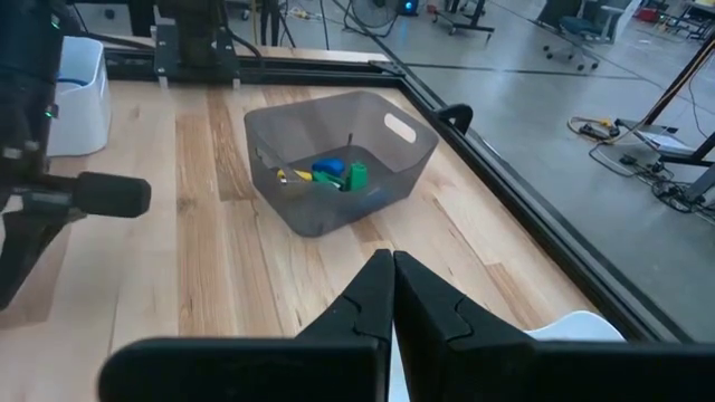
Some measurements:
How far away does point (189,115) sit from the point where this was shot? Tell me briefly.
Depth: 50.8 cm.
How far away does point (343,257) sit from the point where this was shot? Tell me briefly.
Depth: 37.1 cm.
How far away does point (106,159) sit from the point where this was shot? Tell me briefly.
Depth: 41.0 cm.
